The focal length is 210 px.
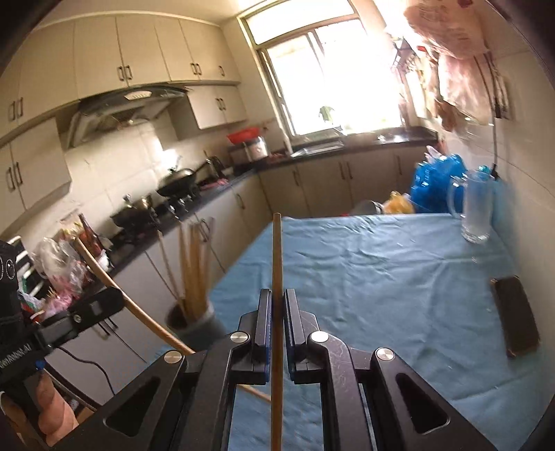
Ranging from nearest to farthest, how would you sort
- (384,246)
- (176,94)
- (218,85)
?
1. (384,246)
2. (176,94)
3. (218,85)

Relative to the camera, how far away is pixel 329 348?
2.71 inches

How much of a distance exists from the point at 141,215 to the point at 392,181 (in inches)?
64.22

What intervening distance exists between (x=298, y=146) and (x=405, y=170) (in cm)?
111.3

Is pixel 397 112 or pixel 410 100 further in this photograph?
pixel 397 112

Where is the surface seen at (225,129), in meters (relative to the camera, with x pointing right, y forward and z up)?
(-0.533, 2.112, 1.225)

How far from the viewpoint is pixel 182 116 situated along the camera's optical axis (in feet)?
4.844

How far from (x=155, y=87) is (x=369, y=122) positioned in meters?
1.766

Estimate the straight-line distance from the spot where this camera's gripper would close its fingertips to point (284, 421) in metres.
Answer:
0.208

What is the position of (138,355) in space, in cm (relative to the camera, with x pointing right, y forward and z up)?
(-69.0, 80.6, -59.1)

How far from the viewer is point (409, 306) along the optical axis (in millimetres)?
290

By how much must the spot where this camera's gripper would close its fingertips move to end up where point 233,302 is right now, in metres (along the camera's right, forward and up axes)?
(-0.087, 0.314, -0.099)

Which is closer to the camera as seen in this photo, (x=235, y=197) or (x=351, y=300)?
(x=351, y=300)

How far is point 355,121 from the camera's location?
1.676 m

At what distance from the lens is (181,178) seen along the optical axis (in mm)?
1272

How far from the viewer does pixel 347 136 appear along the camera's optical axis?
4.561 ft

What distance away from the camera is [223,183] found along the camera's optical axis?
1498 millimetres

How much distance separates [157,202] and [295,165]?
1.126m

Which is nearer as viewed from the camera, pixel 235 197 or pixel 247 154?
pixel 235 197

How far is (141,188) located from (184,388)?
169.4cm

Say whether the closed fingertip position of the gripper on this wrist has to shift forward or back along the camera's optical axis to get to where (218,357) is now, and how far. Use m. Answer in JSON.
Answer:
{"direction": "back", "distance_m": 0.063}

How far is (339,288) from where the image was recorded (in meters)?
0.387

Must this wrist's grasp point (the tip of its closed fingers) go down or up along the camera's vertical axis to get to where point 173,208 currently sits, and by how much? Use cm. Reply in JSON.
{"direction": "up", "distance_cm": 23.1}

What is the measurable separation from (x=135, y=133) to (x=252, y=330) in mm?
1823

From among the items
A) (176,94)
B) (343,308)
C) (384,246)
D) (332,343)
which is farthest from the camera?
(176,94)

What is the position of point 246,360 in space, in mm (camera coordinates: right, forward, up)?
(-10, 69, -45)

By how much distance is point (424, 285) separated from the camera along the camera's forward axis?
31.0cm
